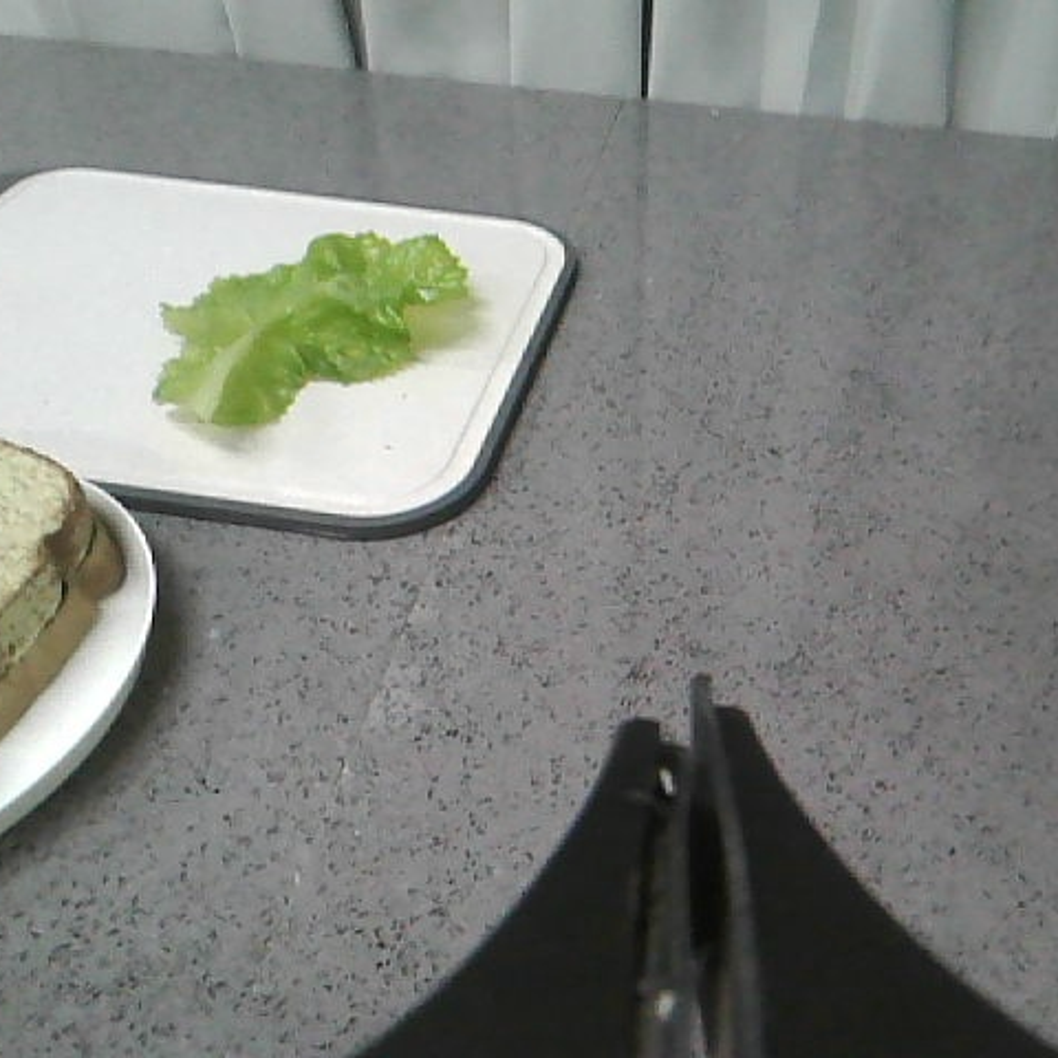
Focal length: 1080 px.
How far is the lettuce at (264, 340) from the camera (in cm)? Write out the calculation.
Real span ≈ 14.0 cm
Edges: (156, 385), (458, 262)
Apparent span = sqrt((458 - 156)^2 + (385 - 262)^2) = 326 px
Depth = focal length * real span / apparent span = 1080 * 14.0 / 326 = 46.4 cm
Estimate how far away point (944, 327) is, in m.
0.532
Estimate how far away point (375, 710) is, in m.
0.352
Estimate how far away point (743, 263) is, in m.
0.569
